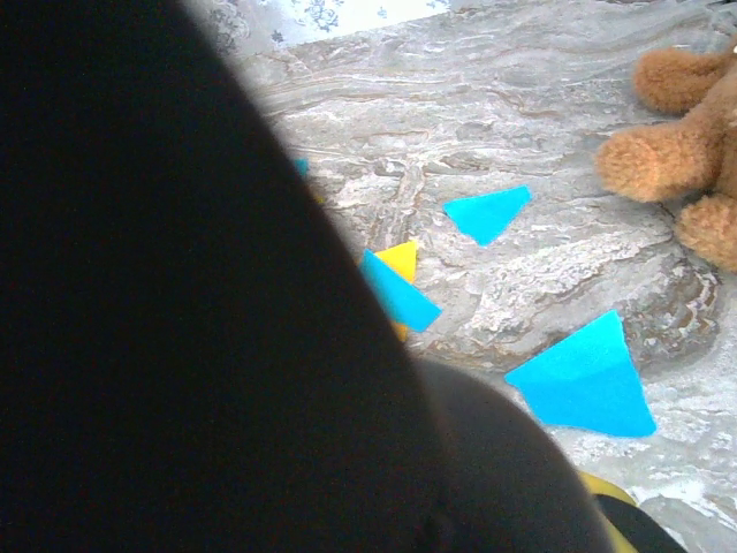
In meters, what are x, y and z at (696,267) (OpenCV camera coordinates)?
(0.211, -0.006, 0.288)

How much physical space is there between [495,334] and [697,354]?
115mm

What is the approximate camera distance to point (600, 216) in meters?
0.321

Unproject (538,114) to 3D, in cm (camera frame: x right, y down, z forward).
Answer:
(14.4, -13.9, 38.3)

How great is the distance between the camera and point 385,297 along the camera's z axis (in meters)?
0.314

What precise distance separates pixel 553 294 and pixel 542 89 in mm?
208

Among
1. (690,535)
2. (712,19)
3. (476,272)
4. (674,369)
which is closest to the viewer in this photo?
(690,535)

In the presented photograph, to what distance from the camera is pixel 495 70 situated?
1.381 ft

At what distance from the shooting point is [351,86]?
442mm

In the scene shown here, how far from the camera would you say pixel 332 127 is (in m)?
0.417

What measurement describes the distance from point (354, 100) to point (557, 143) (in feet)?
0.627

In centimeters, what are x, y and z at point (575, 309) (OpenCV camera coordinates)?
(13.2, 2.1, 28.8)

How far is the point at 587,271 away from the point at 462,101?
0.648 ft

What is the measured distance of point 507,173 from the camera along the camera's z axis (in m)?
0.355

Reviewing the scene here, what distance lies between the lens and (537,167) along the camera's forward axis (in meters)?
0.353

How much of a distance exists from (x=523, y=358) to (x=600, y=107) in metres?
0.238

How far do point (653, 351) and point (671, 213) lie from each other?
0.108 metres

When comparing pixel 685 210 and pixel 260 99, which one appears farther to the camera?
pixel 260 99

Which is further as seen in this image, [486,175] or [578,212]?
[486,175]

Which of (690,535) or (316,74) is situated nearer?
(690,535)

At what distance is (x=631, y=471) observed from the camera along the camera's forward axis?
237 millimetres

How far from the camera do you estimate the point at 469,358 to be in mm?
283

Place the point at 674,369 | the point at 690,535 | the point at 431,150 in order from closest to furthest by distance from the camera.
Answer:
the point at 690,535, the point at 674,369, the point at 431,150
